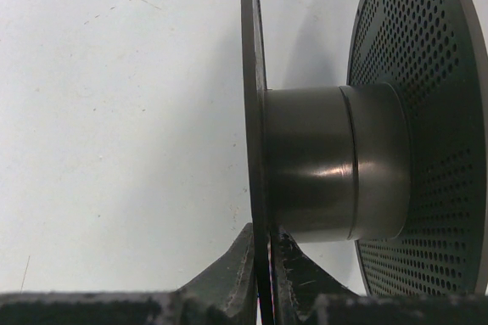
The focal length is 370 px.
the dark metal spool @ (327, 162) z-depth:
0.166 metres.
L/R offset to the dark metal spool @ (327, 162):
0.028 metres to the right.
